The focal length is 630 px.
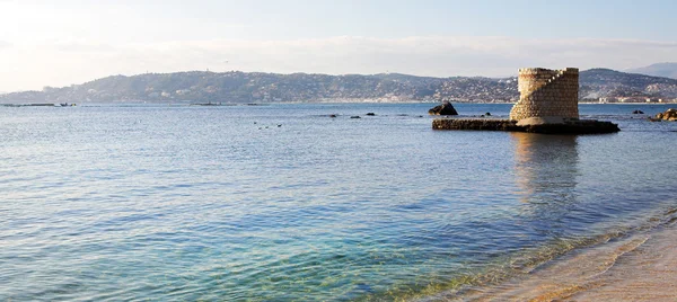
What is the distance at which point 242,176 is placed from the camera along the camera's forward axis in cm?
2108

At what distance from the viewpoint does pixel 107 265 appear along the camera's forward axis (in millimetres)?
9633

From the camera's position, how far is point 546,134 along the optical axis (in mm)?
45625

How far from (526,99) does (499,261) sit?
3965 centimetres

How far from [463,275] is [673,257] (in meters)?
3.40

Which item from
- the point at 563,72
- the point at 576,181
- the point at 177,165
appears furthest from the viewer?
the point at 563,72

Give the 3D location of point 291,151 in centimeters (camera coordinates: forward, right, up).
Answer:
(3177, -236, -3)

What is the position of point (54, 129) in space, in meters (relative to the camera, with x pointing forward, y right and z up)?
(60.62, -27.26, 2.11)

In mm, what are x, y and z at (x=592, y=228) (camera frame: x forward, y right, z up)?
(12367, 4986, -1515)

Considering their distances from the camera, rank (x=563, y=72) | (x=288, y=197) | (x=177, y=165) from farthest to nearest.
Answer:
(x=563, y=72)
(x=177, y=165)
(x=288, y=197)

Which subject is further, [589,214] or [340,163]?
[340,163]

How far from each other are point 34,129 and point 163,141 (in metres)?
26.9

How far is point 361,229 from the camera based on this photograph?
1220 cm

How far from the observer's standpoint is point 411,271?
927 cm

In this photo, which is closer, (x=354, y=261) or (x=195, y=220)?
(x=354, y=261)

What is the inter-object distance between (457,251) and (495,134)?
3741cm

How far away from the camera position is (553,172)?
877 inches

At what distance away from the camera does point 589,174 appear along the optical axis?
21906 millimetres

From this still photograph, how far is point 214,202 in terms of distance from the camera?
15.4m

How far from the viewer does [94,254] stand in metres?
10.3

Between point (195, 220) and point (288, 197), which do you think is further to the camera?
point (288, 197)

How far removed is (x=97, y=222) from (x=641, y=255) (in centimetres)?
1017

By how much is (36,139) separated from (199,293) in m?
40.5
